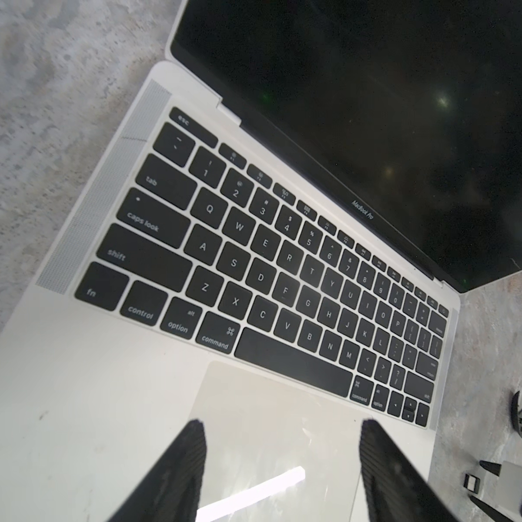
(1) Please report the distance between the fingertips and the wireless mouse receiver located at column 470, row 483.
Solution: 30.3cm from the fingertips.
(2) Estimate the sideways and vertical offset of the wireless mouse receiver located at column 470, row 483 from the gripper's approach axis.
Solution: Move the gripper 18.3cm to the right and 21.9cm down.
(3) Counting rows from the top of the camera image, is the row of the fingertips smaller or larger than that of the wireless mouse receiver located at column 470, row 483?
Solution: The row number is smaller for the fingertips.
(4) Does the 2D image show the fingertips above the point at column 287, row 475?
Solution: Yes.
